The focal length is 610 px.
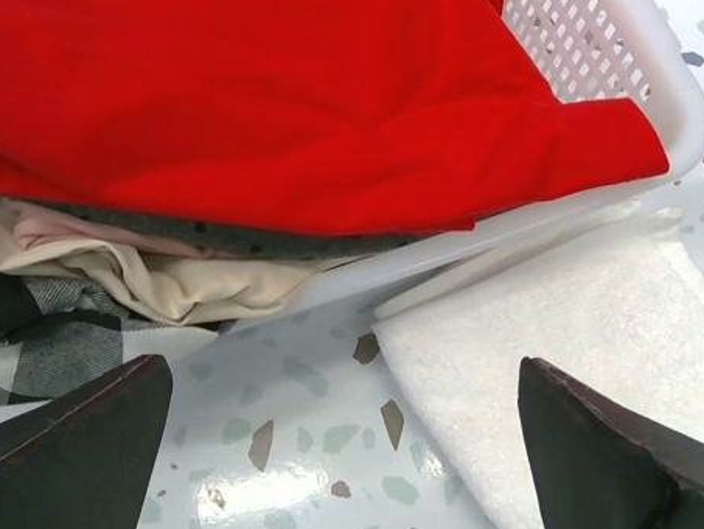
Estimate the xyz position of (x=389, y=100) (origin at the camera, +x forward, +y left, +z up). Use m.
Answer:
(0.300, -0.019, 0.081)

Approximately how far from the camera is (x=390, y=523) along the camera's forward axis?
1.036 ft

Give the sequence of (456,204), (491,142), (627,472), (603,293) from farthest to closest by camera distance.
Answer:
(603,293)
(491,142)
(456,204)
(627,472)

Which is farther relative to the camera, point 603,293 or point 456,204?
point 603,293

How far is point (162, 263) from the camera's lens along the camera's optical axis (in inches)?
9.47

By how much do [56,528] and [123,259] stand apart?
0.413 feet

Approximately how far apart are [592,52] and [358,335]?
0.679 ft

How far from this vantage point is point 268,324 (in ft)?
1.195

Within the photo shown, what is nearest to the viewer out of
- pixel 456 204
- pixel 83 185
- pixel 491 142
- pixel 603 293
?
pixel 83 185

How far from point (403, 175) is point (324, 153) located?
34 millimetres

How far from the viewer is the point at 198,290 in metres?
0.224

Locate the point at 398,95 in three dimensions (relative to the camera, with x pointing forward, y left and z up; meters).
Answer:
(0.304, -0.024, 0.084)

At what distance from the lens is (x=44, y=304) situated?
0.676 ft

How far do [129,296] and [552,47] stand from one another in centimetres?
28.4

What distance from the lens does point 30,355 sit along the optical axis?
0.217 meters

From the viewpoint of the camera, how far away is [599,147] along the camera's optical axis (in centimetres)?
25.4

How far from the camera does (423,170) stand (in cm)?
25.8

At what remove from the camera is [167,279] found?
23.1 centimetres

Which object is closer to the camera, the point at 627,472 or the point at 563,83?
the point at 627,472

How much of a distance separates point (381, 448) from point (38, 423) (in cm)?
25.3

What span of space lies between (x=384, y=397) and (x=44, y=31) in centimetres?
23.8

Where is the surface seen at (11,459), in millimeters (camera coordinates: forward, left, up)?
(85, 47, -27)

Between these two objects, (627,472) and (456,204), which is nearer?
(627,472)
